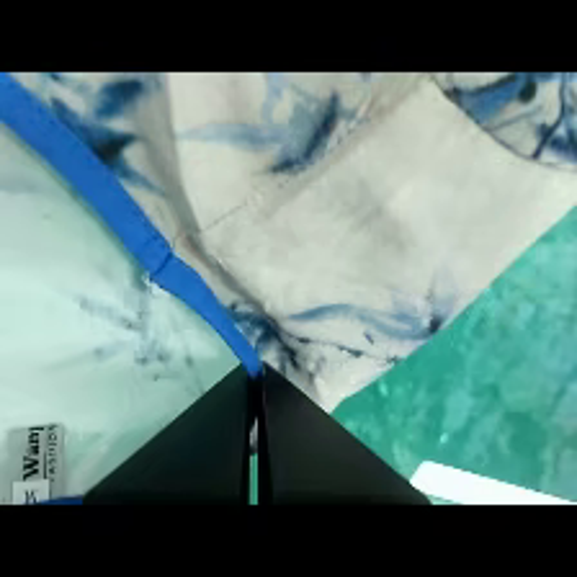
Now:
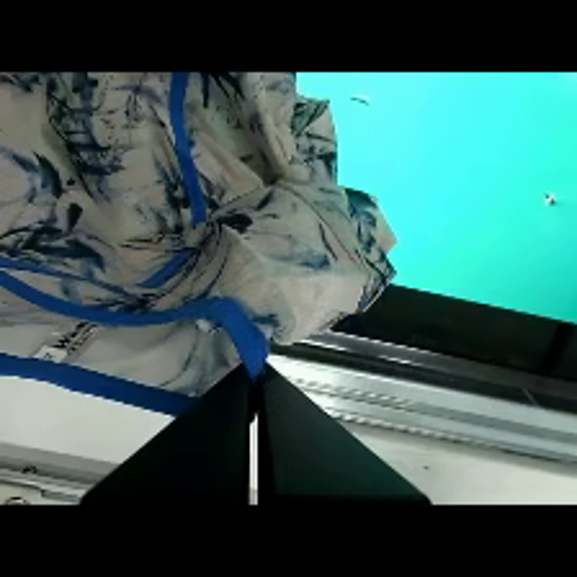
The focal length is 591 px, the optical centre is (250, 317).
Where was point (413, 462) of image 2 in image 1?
out of view
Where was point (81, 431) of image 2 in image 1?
out of view
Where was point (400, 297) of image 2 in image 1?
out of view
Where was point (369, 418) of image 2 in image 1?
out of view
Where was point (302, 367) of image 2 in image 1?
out of view
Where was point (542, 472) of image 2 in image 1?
out of view
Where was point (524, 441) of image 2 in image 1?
out of view
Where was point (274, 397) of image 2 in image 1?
on the gripper
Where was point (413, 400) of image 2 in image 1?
out of view
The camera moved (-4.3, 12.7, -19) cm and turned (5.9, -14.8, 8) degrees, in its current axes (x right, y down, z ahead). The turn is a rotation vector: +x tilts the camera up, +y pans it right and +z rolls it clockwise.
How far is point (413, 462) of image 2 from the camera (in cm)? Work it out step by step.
Same point in image 1: out of view, so can't triangulate
Depth by eye ≈ 42.3 cm
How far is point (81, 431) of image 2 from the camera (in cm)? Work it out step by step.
Same point in image 1: out of view, so can't triangulate
Depth by eye ≈ 41.9 cm
